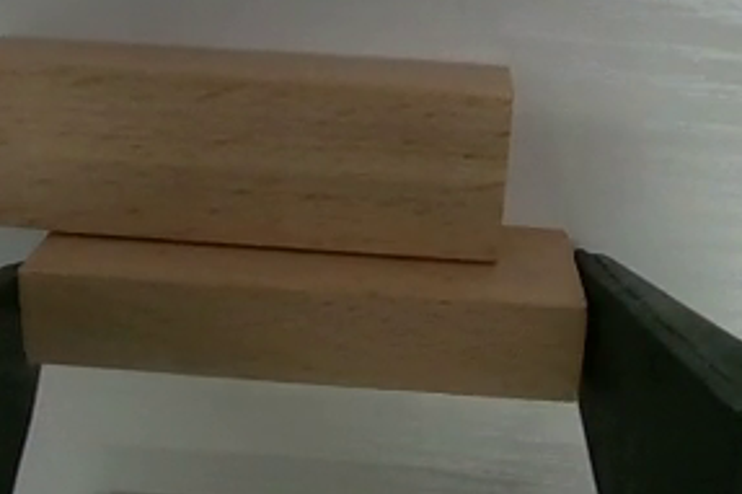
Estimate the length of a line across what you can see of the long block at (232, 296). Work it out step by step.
Actual span ~ 7.4 cm
Endpoints: (21, 285), (586, 316)
Span in pixels = sqrt((586 - 21)**2 + (316 - 285)**2) = 566 px
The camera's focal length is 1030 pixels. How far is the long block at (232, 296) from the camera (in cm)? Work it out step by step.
Distance = focal length * actual span / span in pixels = 1030 * 7.4 / 566 = 13.5 cm
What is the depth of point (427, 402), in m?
0.164
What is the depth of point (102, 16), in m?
0.148
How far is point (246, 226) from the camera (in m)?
0.139
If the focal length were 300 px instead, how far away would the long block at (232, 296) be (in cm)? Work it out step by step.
Distance = focal length * actual span / span in pixels = 300 * 7.4 / 566 = 3.9 cm
